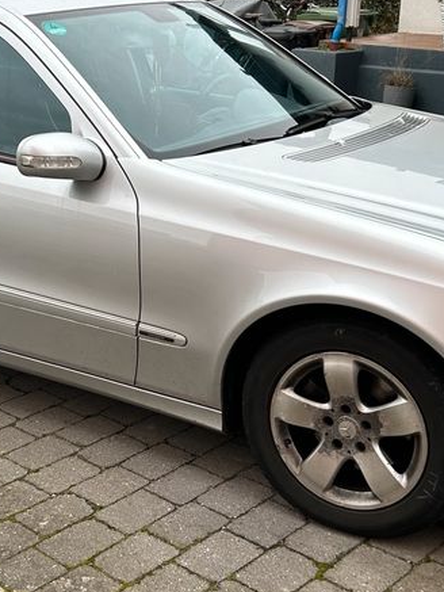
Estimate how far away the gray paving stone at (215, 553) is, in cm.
333.0
